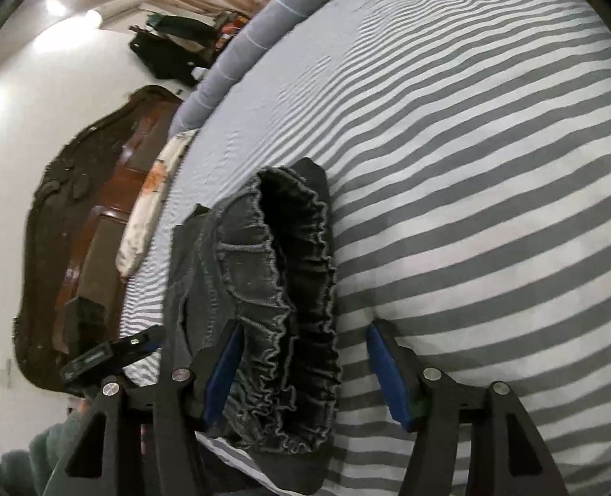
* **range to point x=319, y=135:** 17.9 cm
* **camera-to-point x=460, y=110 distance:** 9.5 cm
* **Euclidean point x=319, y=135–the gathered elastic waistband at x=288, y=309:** 13.6 cm
